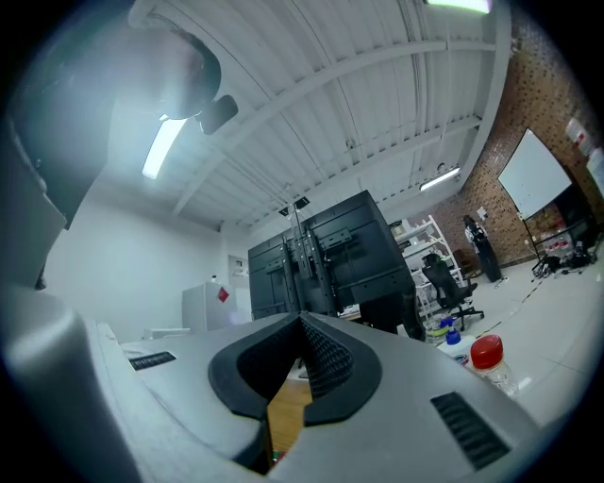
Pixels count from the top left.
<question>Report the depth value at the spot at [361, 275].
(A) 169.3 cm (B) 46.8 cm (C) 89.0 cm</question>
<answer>(C)</answer>
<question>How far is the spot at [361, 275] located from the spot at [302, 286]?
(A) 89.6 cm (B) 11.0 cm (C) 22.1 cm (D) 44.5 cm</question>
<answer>(D)</answer>
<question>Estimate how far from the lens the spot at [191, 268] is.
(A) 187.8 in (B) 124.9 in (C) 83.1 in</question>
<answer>(C)</answer>
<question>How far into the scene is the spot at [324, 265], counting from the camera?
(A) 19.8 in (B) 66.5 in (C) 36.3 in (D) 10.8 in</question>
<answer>(C)</answer>
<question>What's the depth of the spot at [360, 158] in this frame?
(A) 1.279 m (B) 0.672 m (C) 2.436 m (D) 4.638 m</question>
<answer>(C)</answer>
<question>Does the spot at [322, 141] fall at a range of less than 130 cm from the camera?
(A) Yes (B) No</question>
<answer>(B)</answer>
